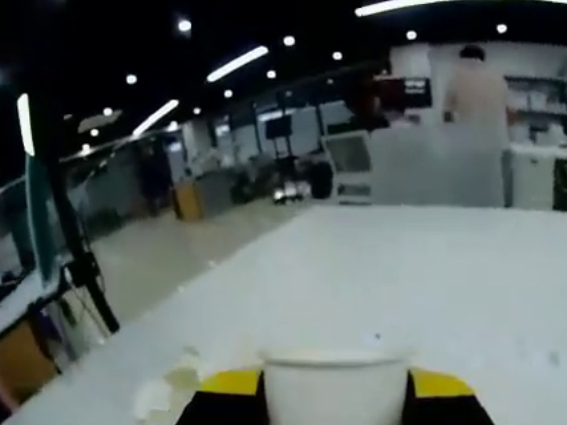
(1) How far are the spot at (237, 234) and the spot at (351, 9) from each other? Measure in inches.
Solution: about 141.6 in
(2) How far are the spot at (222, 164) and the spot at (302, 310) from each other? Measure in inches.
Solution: about 207.6 in
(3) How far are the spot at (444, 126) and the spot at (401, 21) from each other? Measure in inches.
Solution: about 161.6 in
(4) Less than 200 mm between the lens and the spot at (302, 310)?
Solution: nope
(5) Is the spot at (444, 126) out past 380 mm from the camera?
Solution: yep
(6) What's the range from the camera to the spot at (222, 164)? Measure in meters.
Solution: about 5.438 m
